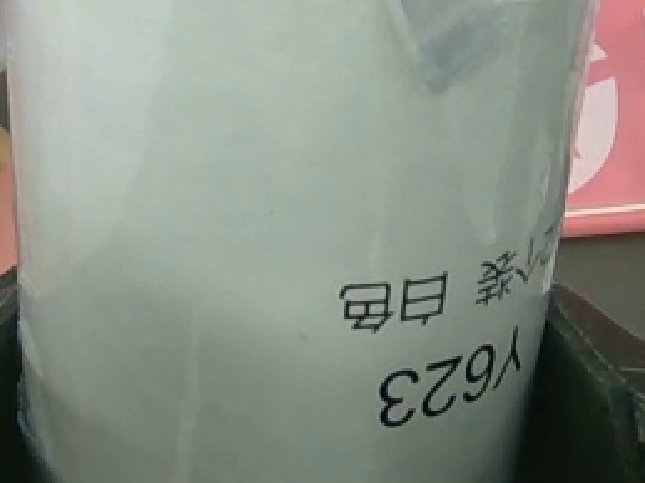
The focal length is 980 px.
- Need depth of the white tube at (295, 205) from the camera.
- 8.1 cm from the camera.
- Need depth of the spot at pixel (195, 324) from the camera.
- 8.6 cm from the camera.
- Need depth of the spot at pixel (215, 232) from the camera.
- 8.2 cm from the camera.
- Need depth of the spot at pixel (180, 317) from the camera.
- 8.7 cm from the camera.
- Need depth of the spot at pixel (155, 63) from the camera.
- 7.7 cm from the camera.
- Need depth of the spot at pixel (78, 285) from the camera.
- 9.1 cm from the camera.
